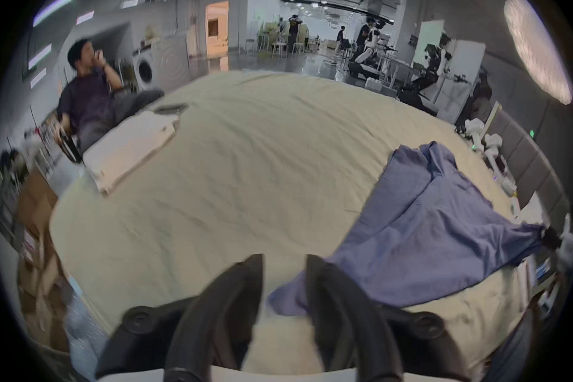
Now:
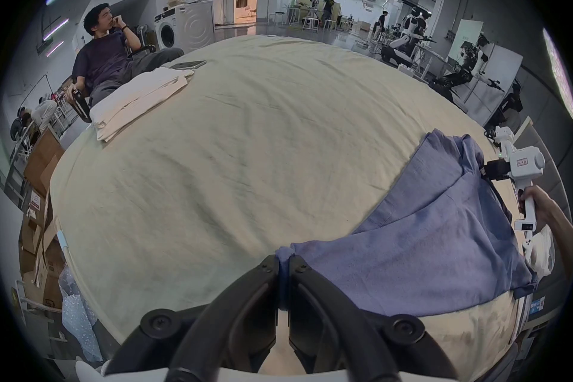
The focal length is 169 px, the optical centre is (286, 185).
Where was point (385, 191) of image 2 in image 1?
[358, 213]
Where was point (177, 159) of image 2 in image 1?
[181, 209]
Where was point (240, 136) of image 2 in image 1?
[233, 184]
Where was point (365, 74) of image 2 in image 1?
[334, 102]
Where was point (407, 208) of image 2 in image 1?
[379, 224]
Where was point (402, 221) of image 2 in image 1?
[377, 234]
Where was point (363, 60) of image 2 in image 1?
[332, 86]
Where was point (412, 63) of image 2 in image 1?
[379, 74]
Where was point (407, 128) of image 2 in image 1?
[374, 150]
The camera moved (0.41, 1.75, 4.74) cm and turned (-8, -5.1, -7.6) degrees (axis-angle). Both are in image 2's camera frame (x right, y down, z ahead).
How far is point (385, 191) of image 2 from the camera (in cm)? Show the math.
Match in image 1: (358, 213)
Lens distortion: too large to triangulate
Depth ≈ 19.3 cm
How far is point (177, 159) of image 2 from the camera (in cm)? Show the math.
Match in image 1: (181, 209)
Lens distortion: too large to triangulate
Depth ≈ 19.3 cm
